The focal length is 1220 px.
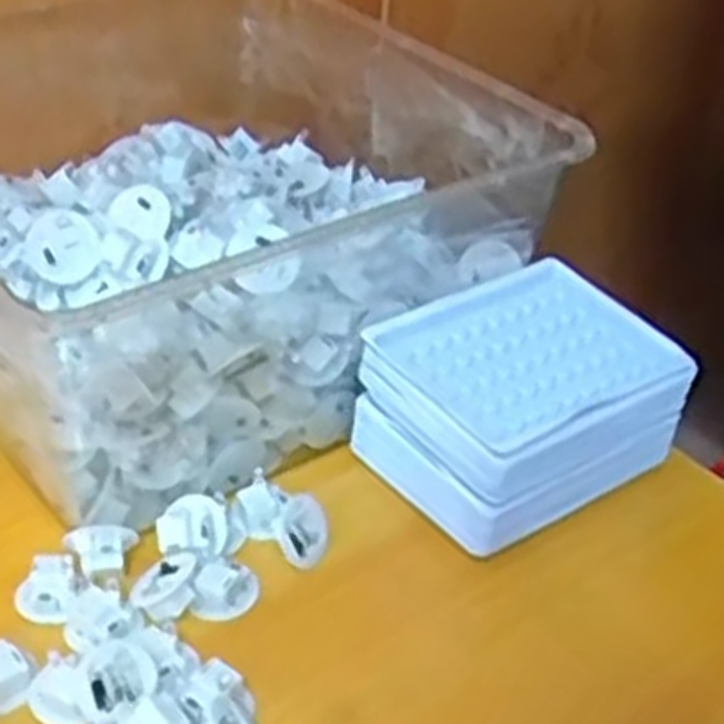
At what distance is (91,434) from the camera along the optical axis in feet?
1.692

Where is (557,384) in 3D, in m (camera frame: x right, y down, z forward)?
(0.089, 0.010, 0.560)

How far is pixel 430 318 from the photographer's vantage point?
0.579 meters

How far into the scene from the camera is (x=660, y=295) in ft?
4.814

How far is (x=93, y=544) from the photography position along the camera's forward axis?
523 millimetres

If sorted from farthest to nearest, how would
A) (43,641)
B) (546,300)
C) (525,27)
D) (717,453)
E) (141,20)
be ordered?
1. (717,453)
2. (525,27)
3. (141,20)
4. (546,300)
5. (43,641)

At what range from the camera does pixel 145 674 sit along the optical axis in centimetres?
47.5

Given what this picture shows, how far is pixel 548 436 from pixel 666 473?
4.40 inches

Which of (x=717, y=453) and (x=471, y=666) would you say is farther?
(x=717, y=453)

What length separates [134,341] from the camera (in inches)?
20.86

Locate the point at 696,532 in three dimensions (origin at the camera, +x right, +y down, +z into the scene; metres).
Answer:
(0.161, 0.082, 0.589)

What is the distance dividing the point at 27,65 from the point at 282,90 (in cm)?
15.8

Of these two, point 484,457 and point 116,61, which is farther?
point 116,61

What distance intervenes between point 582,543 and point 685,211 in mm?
843

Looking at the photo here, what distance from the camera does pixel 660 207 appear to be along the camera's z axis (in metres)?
1.359

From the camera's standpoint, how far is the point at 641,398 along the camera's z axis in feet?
1.847

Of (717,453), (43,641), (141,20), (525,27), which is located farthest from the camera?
(717,453)

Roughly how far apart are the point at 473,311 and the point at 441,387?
6.1 centimetres

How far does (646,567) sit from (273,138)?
0.383m

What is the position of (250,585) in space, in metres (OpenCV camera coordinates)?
(-0.049, 0.098, 0.530)

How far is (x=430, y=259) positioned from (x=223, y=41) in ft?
0.781

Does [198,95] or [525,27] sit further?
[525,27]

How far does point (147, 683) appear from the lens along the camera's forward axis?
0.474 m
